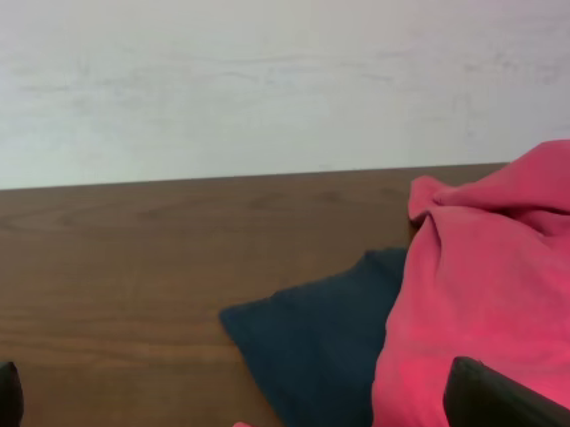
(1) Work out how far the gripper fingertips are from the cloth located at (530, 298). Roughly is fine.
Solution: I'd put it at 252 mm.
